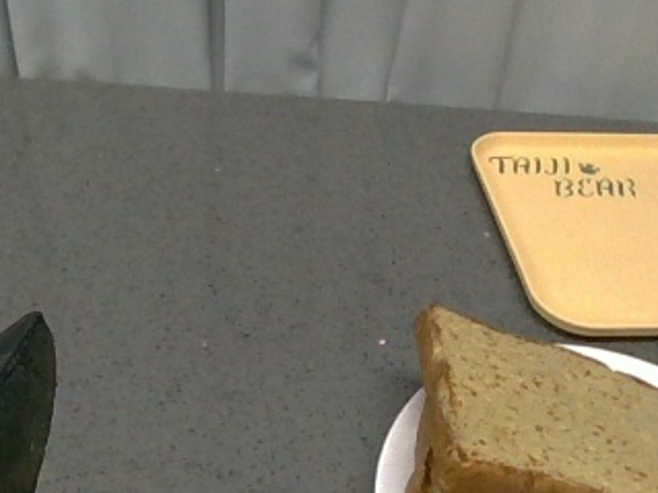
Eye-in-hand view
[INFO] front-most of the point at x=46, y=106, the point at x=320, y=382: the point at x=320, y=382
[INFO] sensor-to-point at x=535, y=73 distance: 0.709 metres
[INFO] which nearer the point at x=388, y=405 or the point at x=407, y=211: the point at x=388, y=405
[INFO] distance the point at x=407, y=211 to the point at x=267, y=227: 0.104 metres
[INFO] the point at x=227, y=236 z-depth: 0.558 metres
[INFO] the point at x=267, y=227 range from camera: 0.568 metres
